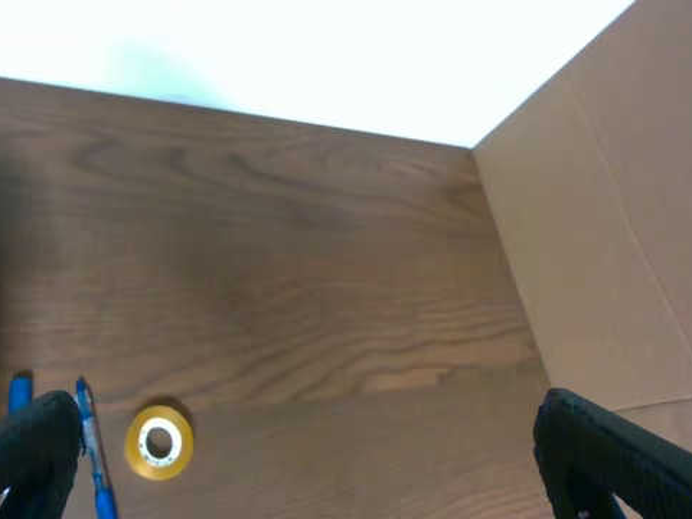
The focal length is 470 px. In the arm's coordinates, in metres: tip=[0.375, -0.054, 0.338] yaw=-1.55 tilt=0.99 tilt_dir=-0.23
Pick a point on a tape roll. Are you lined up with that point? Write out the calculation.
Tape roll: at (156, 466)
Where the gripper would land if it went straight down: (147, 496)
Error right in the picture: about 0.002 m
Error up in the picture: about 0.021 m
Picture right, in the arm's axes = (cos(yaw), sin(yaw)) = (cos(-1.55), sin(-1.55)) = (0.021, -1.000)
Picture up, in the arm's axes = (-sin(yaw), cos(yaw)) = (1.000, 0.021)
Move = error right * picture right + error up * picture up = 0.002 * (0.021, -1.000) + 0.021 * (1.000, 0.021) = (0.021, -0.002) m
Target = tip + move = (0.375, -0.054) + (0.021, -0.002) = (0.396, -0.056) m
Length of the move = sqrt(0.021^2 + (-0.002)^2) = 0.021 m
Lined up (within 0.02 m)? 0.021 >= 0.02, so no
